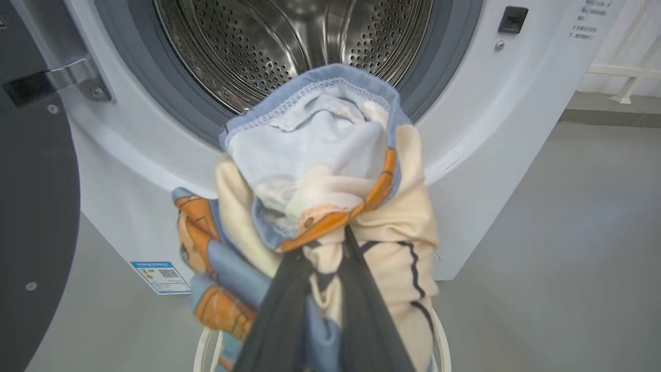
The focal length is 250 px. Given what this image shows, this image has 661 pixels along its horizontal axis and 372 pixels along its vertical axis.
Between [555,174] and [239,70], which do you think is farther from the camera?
[555,174]

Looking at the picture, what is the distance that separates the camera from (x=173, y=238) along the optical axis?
35.3 cm

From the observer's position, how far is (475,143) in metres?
0.292

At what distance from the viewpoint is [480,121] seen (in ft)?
0.926

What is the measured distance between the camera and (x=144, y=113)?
0.245 m

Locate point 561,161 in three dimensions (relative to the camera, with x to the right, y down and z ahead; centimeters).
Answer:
(79.8, -6.5, 85.2)

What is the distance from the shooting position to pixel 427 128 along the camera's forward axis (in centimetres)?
29.0

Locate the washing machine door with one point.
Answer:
[36, 207]

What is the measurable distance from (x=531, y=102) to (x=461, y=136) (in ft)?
0.241

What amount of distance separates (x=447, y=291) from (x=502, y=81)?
0.406 metres

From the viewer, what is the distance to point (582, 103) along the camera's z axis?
109.5 centimetres

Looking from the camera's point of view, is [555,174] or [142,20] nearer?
[142,20]

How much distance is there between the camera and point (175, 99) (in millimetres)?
241

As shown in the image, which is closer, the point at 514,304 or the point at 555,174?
the point at 514,304

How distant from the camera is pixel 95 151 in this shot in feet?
0.825

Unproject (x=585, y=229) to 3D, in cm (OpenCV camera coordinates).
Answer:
(65.4, 12.5, 62.3)

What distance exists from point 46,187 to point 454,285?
0.608 metres

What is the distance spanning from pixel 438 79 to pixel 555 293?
53.9 centimetres
